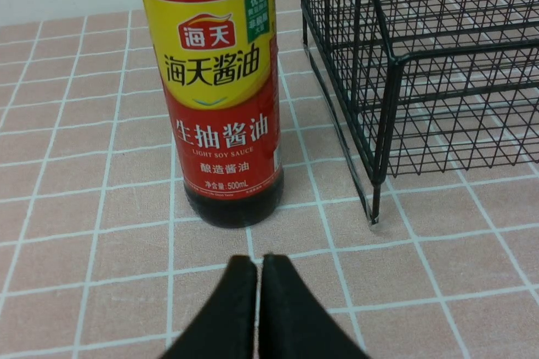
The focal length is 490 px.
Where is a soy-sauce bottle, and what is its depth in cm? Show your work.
Position in the image: (219, 107)
Endpoints: (165, 97), (277, 92)
Size in pixels = √((277 - 165)² + (97 - 92)²) = 112 px
Actual size ≈ 5.8 cm
Distance from the camera = focal length × actual size / size in pixels = 490 × 5.8 / 112 = 25.4 cm
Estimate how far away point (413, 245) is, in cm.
29.3
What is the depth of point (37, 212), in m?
0.332
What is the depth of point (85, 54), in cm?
48.3
